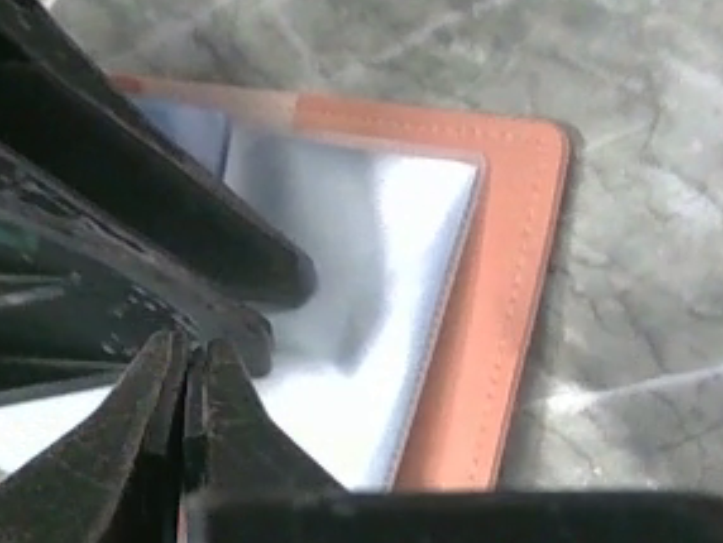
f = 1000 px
What distance separates the point at x=425, y=94 from the camera?
=> About 0.20m
Range to the point at x=678, y=180?
=> About 0.17m
Find the distance between the point at x=304, y=140 and the camera.
=> About 0.21m
